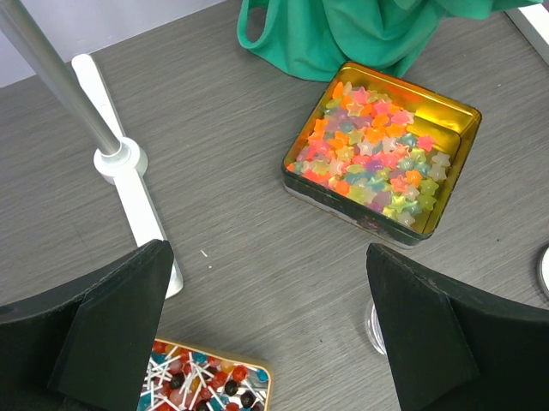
**Question:** From where this photo was taken, how far away is the surface at 93,214?
**Answer:** Somewhere near 40.8 centimeters.

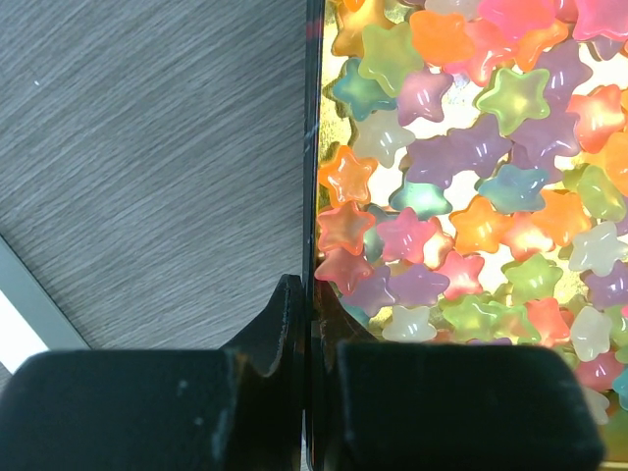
**Question:** From where this photo was taken, how far away is the surface at 7,210?
**Answer:** Somewhere near 18.8 centimeters.

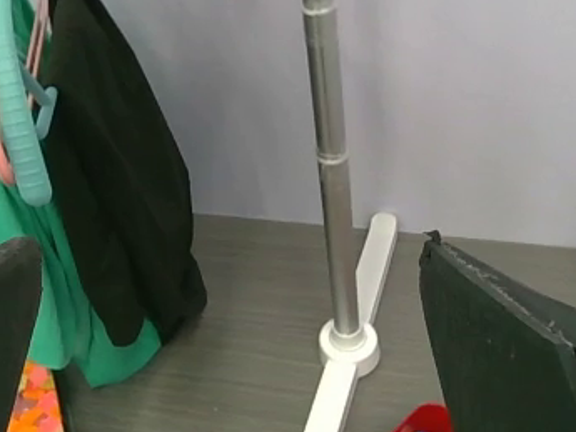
**Question:** From where this photo was taken, how far away is the surface at 156,214?
**Answer:** Somewhere near 48.4 centimeters.

